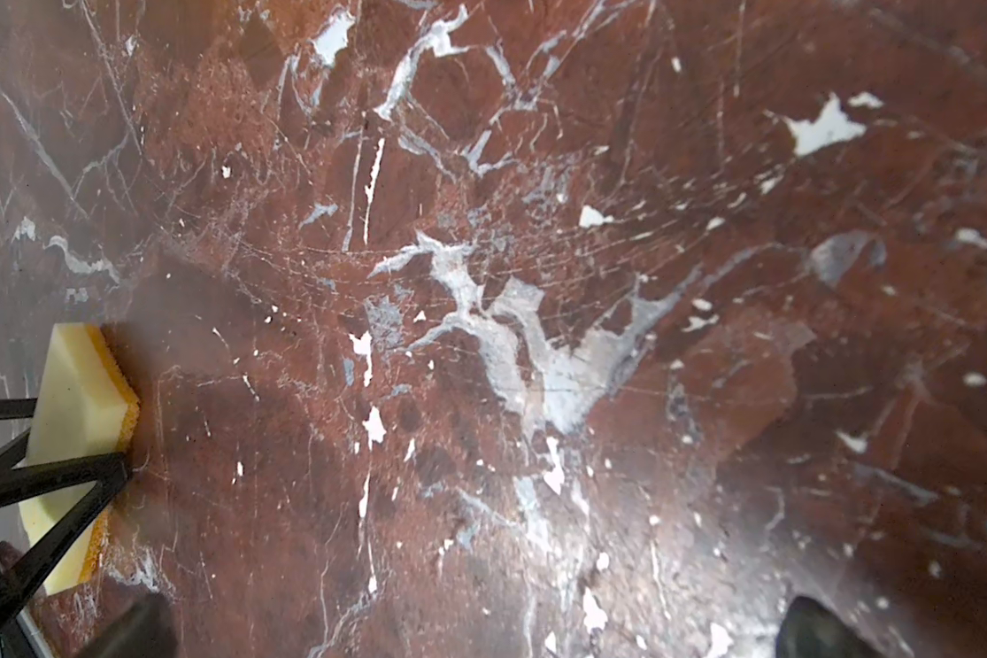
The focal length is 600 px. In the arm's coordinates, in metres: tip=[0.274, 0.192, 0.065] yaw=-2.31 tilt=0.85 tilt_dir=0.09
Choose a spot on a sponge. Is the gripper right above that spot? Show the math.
Sponge: pixel (86, 399)
Spot straight below the gripper: (622, 526)
Error right in the image ~ -0.275 m
Error up in the image ~ 0.009 m
Image right, in the arm's axes = (cos(yaw), sin(yaw)) = (cos(-2.31), sin(-2.31)) = (-0.674, -0.739)
Image up, in the arm's axes = (-sin(yaw), cos(yaw)) = (0.739, -0.674)
Move = error right * image right + error up * image up = -0.275 * (-0.674, -0.739) + 0.009 * (0.739, -0.674) = (0.192, 0.197) m
Goal = tip + move = (0.274, 0.192) + (0.192, 0.197) = (0.466, 0.389) m
Length of the move = sqrt(0.192**2 + 0.197**2) = 0.275 m
Lined up (within 0.02 m)? 0.275 >= 0.02, so no
